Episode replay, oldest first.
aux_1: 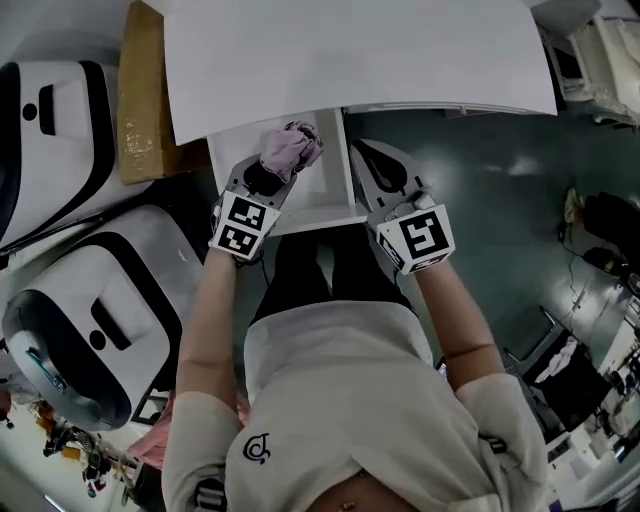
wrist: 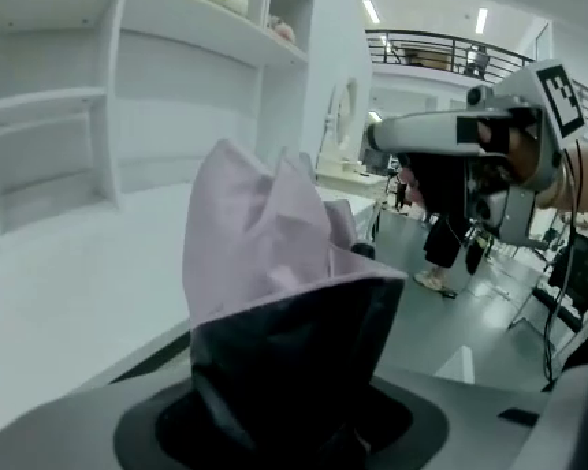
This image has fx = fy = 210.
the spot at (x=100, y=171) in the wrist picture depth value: 37.0 cm
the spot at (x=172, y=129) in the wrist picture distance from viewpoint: 60.6 cm
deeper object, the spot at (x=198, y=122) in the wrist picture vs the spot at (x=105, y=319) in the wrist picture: the spot at (x=198, y=122) in the wrist picture
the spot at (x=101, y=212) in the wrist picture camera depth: 34.7 cm
